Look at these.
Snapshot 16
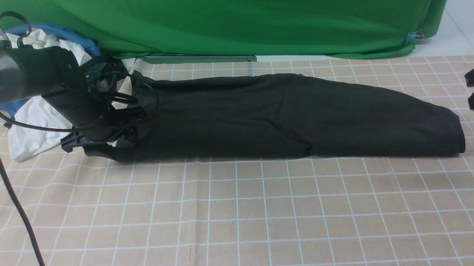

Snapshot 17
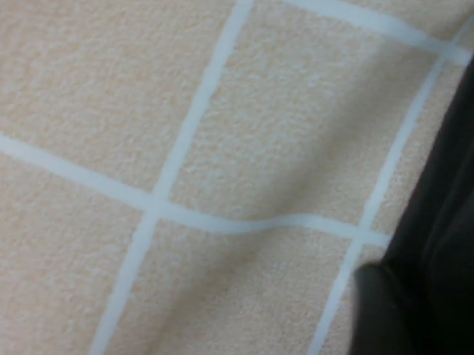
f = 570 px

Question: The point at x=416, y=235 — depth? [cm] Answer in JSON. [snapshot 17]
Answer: {"estimate_cm": 11.1}

